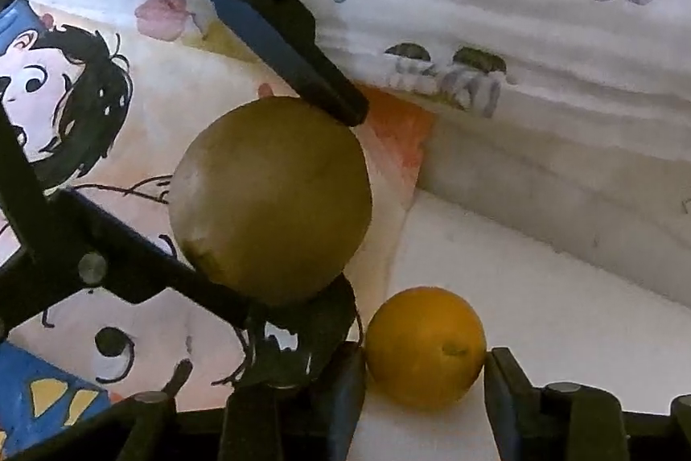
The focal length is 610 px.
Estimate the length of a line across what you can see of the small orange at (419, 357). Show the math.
Actual span ≈ 3.0 cm
Endpoints: (397, 404), (450, 292)
Span in the image = √((450 − 397)² + (404 − 292)²) = 124 px
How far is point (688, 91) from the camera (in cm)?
13.0
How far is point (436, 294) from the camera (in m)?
0.142
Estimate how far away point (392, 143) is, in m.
0.201
